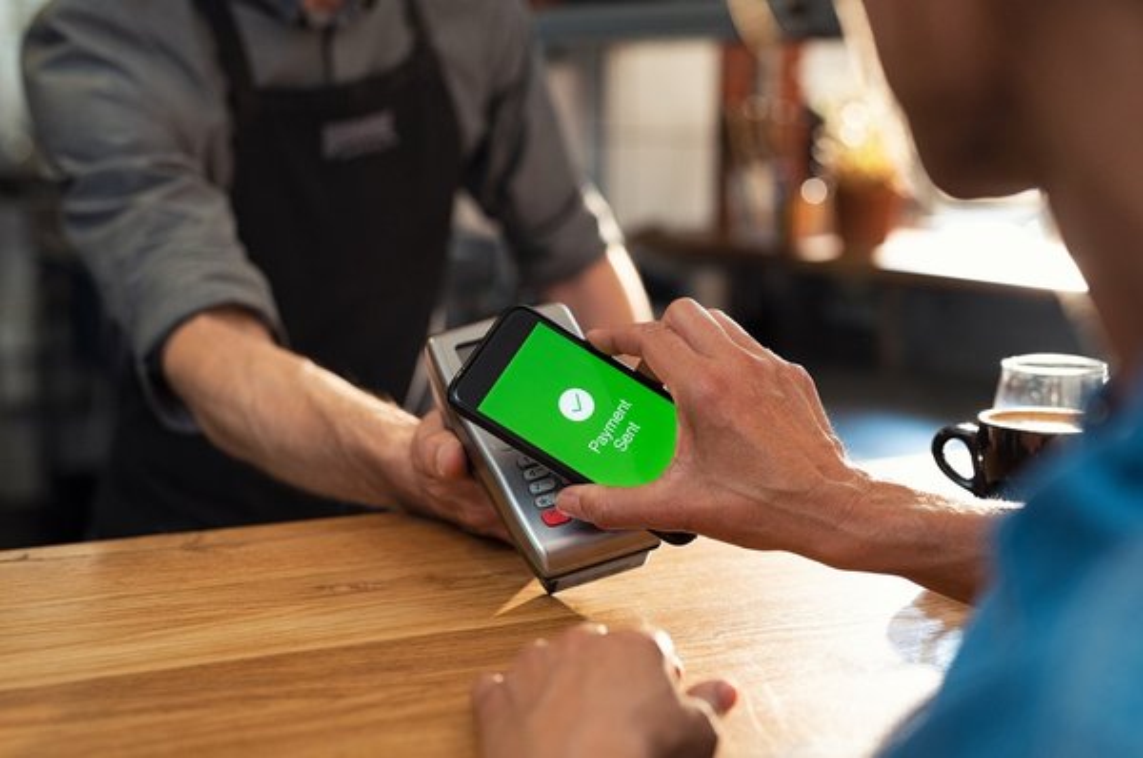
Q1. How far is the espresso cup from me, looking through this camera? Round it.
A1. 1.4 m.

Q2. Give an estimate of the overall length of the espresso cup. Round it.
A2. 0.1 m.

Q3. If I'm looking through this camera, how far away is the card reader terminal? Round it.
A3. 1.3 m.

